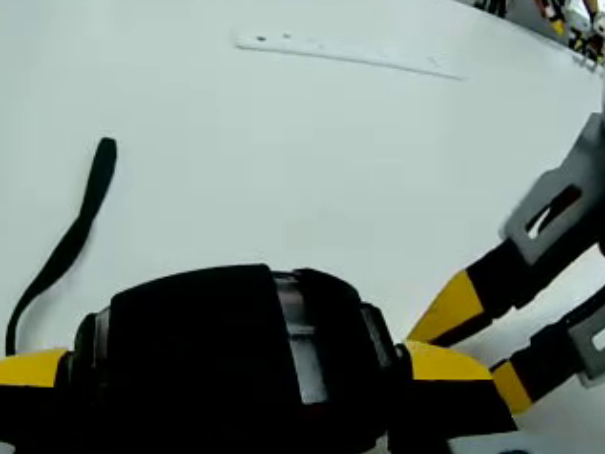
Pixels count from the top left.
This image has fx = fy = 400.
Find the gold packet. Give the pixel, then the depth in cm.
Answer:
I can't find the gold packet in this picture.
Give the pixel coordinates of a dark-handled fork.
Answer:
I can't tell, because I don't see any dark-handled fork.
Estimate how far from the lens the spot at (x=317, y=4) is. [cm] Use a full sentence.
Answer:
The spot at (x=317, y=4) lies at roughly 58.5 centimeters from the camera.
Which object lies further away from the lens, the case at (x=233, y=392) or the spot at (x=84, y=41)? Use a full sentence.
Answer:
Of the case at (x=233, y=392) and the spot at (x=84, y=41), the more distant from the viewpoint is the spot at (x=84, y=41).
